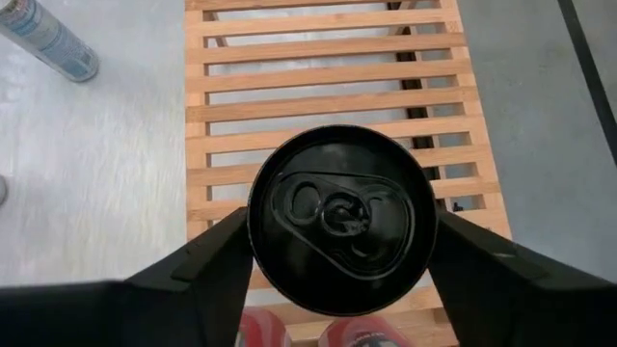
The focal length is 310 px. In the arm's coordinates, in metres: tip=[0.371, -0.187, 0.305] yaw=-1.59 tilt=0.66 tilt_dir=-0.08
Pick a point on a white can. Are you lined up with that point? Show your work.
White can: pixel (31, 25)
Going straight down, the gripper lands at: (337, 227)
Offset right in the image: about -0.307 m
Offset up in the image: about 0.239 m
Image right, in the arm's axes = (cos(yaw), sin(yaw)) = (cos(-1.59), sin(-1.59)) = (-0.019, -1.000)
Image up, in the arm's axes = (-sin(yaw), cos(yaw)) = (1.000, -0.019)
Move = offset right * image right + offset up * image up = -0.307 * (-0.019, -1.000) + 0.239 * (1.000, -0.019) = (0.245, 0.302) m
Goal = tip + move = (0.371, -0.187) + (0.245, 0.302) = (0.616, 0.115) m
Distance to move = sqrt(0.245^2 + 0.302^2) = 0.389 m
Lined up (within 0.02 m)? 0.389 >= 0.02, so no
